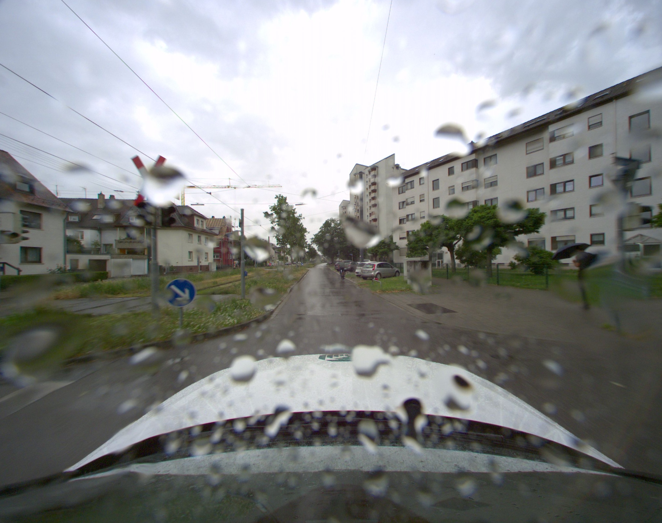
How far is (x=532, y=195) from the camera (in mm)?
28516

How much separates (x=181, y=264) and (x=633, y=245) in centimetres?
5020

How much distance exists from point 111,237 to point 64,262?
51.3 feet

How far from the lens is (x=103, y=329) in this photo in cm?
477

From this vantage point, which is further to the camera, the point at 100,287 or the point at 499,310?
the point at 100,287

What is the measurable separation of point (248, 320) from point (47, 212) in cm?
2747

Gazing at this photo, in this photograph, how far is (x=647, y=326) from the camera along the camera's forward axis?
220 inches

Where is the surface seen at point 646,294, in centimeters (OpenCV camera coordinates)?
(1079, 119, 860)

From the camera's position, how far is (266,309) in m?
7.27

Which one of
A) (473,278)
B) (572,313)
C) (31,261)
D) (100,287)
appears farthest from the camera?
(31,261)

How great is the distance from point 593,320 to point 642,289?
20.5 ft

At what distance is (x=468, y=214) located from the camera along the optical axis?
51.7 feet

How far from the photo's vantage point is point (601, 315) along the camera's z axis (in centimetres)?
647

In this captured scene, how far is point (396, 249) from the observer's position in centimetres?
4562

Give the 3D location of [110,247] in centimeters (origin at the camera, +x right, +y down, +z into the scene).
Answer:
(-2985, -166, 3281)

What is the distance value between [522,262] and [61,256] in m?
38.7

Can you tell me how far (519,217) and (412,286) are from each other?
26.9 ft

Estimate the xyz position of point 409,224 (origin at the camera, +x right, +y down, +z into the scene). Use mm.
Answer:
(12538, -5906, 41880)

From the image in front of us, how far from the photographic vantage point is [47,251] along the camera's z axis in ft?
68.5

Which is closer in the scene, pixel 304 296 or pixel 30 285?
pixel 304 296

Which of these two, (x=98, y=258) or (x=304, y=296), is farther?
(x=98, y=258)

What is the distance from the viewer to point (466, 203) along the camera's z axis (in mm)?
34975

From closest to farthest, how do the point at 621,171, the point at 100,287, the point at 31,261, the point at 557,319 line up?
1. the point at 621,171
2. the point at 557,319
3. the point at 100,287
4. the point at 31,261
